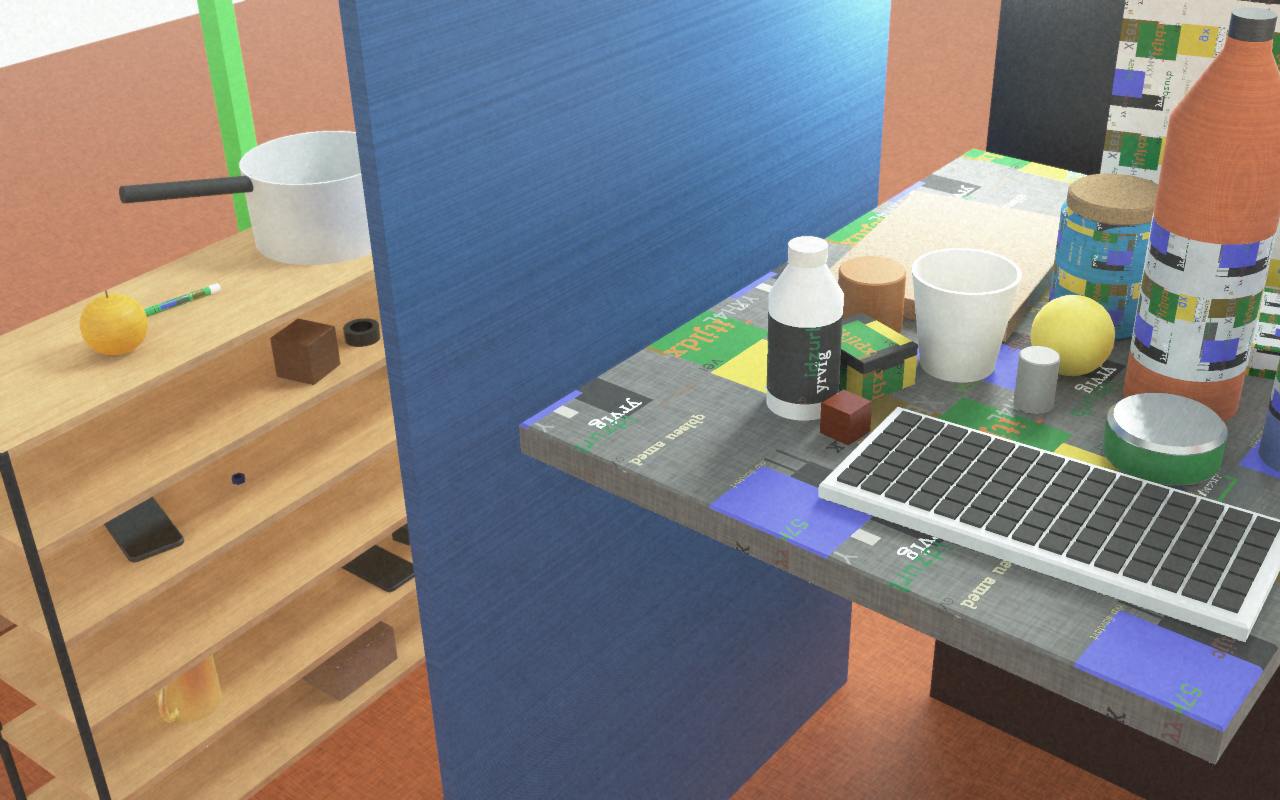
Operator: Who's farther from the camera here, the jar located at [1105, 244] or the point at [1010, 539]?
Robot: the jar located at [1105, 244]
Operator: Determine whether the cylinder located at [874, 289] is positioned farther from the camera than the bottle located at [1212, 226].
Robot: yes
Operator: please estimate depth for the point at [1135, 232]
Use meters.
Robot: 1.18 meters
Operator: the point at [647, 100] or the point at [228, 287] nearer to camera
Robot: the point at [647, 100]
